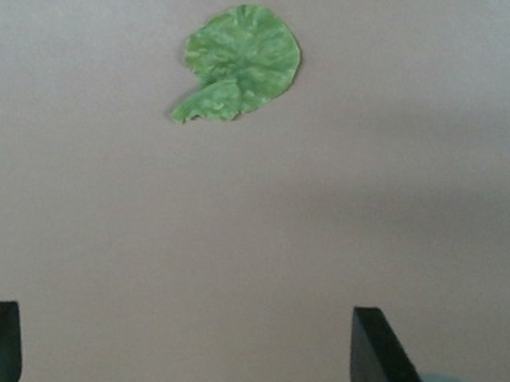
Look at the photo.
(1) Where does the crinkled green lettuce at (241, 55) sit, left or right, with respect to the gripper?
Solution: Right
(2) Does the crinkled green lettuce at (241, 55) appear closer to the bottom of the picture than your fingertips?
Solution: No
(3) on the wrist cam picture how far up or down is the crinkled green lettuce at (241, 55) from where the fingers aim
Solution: 9.2 cm up
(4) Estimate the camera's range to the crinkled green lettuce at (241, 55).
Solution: 58.2 cm
